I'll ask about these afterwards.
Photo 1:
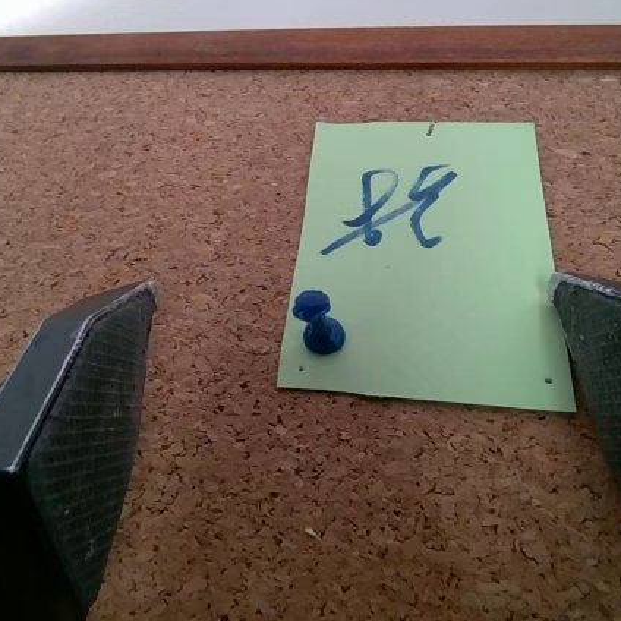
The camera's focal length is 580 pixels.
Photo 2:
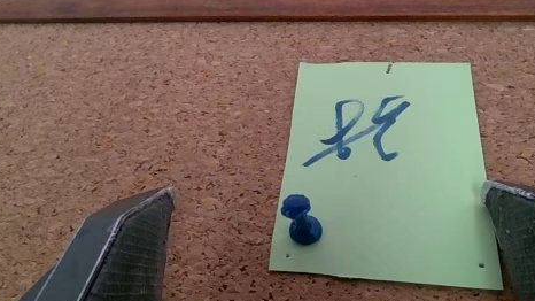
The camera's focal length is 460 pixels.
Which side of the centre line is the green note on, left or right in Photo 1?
right
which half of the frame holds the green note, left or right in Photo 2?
right
